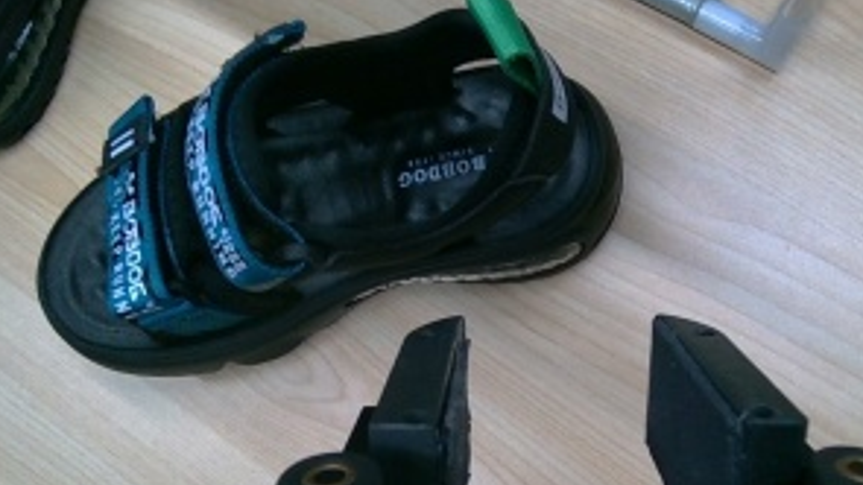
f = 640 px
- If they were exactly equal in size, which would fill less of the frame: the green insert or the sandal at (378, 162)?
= the sandal
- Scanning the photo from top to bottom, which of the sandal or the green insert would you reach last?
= the sandal
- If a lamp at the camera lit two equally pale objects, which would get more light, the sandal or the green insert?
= the green insert
